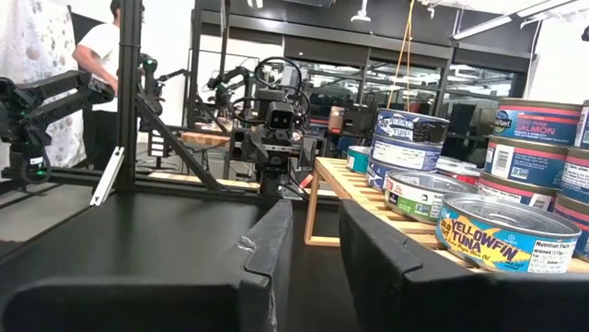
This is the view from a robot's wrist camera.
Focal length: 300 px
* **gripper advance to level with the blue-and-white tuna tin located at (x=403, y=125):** 0.251 meters
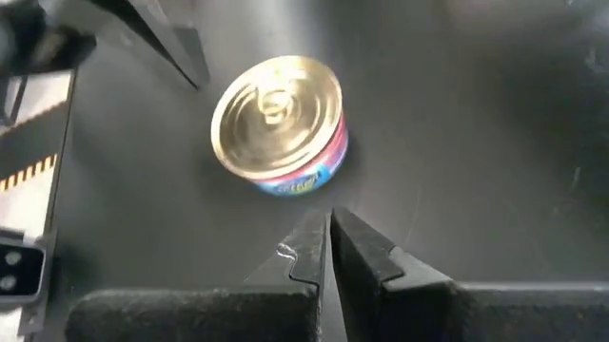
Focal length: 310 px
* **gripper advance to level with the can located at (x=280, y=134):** 0.082 meters
